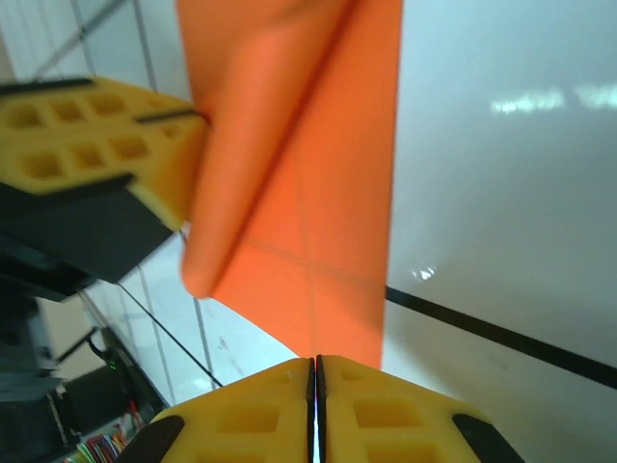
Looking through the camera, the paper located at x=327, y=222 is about 4 in away.
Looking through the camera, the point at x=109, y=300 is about 17 in away.
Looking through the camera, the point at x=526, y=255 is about 3 in away.
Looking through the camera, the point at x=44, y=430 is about 14 in away.
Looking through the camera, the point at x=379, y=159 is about 3 in away.
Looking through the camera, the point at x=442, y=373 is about 4 in away.
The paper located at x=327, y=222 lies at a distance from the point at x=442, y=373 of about 2 in.
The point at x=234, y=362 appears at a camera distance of 8 in.
